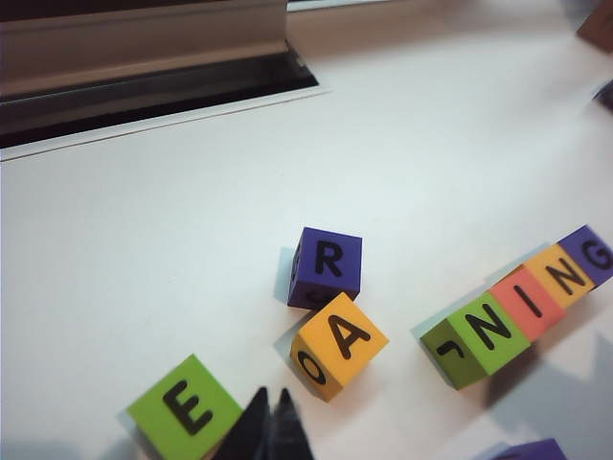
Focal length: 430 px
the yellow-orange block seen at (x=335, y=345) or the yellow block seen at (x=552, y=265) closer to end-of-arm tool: the yellow-orange block
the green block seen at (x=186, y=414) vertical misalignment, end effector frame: down 14.4 centimetres
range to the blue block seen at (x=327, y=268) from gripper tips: 24.2 centimetres
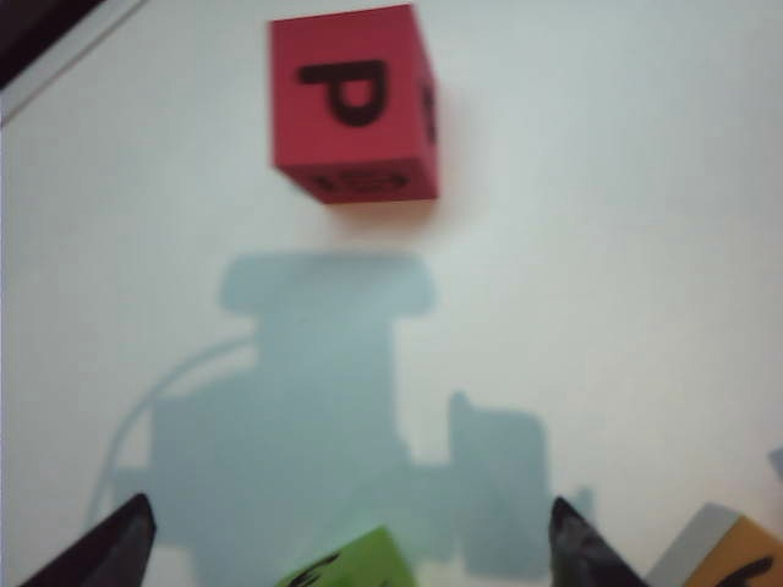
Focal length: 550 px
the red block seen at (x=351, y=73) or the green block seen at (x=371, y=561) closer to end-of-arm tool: the green block
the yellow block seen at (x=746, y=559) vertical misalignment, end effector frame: down 7.3 centimetres
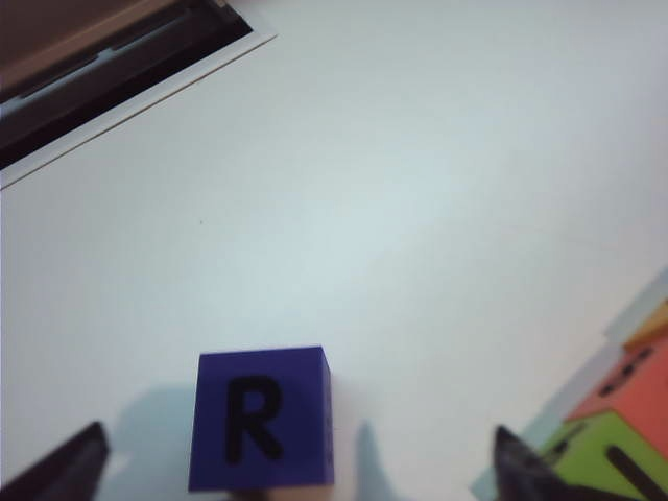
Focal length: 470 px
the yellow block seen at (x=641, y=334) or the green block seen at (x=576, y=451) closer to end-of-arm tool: the green block
